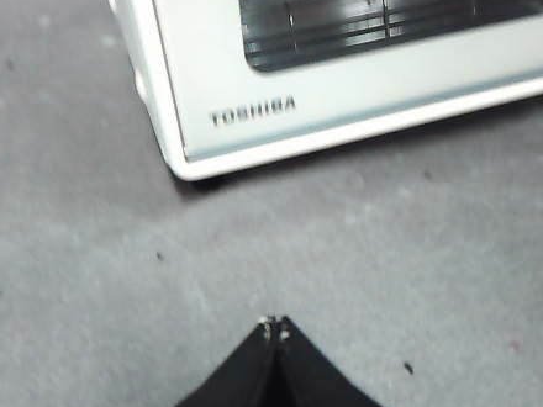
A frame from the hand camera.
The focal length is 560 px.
Pick the farther one: the spot at pixel (502,290) or the spot at pixel (495,57). The spot at pixel (495,57)
How far away does the spot at pixel (182,82) sit from the point where this was shot? 23.8 centimeters
What is the distance between the camera and the spot at pixel (96,347)? 22.7 centimeters
The spot at pixel (444,396) is how far from the camera? 20.0 centimeters
Please give distance of the spot at pixel (96,347) from the spot at pixel (233,344). 5.6 centimeters
Find the real distance, not the image one, between the spot at pixel (182,82) and the spot at pixel (444,396). 16.2 centimeters
What's the camera depth reading for the spot at pixel (404,381)? 20.5 centimeters
